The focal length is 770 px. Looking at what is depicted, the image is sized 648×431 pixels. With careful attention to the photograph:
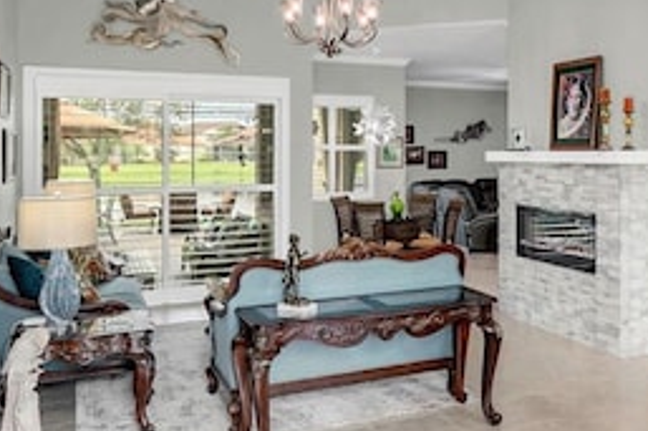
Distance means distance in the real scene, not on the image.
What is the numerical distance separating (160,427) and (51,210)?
4.53 ft

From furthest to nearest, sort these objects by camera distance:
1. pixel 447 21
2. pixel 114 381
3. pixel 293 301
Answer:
pixel 447 21, pixel 114 381, pixel 293 301

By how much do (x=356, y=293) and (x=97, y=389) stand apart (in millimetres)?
2016

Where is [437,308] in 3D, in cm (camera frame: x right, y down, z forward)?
(64, 51, 429)

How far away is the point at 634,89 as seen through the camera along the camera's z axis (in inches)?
221

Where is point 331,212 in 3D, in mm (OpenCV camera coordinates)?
(160, -55, 10734)

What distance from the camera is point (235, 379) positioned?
4.39 metres

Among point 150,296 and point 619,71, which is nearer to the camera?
point 619,71

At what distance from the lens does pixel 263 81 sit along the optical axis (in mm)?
7871

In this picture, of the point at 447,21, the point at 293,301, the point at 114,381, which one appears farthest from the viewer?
the point at 447,21

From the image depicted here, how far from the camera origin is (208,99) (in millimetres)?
7861

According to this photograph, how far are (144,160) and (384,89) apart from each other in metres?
4.12

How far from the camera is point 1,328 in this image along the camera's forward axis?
4.79 meters

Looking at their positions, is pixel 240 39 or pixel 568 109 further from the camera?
pixel 240 39

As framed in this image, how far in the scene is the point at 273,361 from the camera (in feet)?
14.6

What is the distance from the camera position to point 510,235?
23.4ft

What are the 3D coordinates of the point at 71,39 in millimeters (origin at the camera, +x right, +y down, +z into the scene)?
(-2191, -1615, 7459)

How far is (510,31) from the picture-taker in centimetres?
726

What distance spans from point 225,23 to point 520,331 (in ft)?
13.4

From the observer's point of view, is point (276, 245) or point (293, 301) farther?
point (276, 245)

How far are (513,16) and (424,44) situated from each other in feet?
6.85

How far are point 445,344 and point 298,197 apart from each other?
3489mm

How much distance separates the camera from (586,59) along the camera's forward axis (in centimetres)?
610
